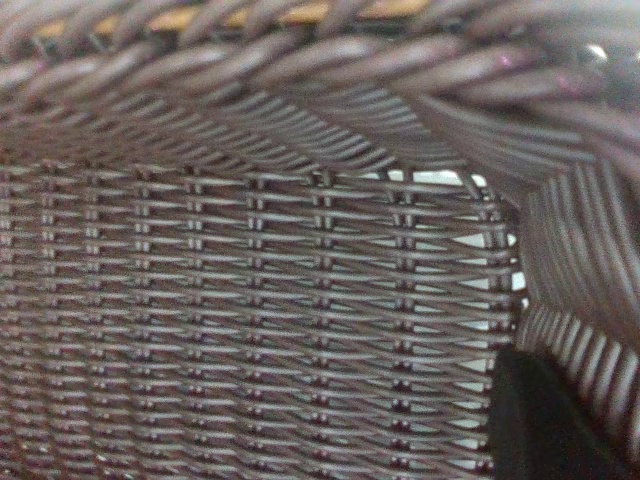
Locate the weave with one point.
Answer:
(250, 279)

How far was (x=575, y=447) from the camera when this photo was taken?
0.090 metres

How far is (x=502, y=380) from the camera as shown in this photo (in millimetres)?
114

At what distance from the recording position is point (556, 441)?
91 millimetres
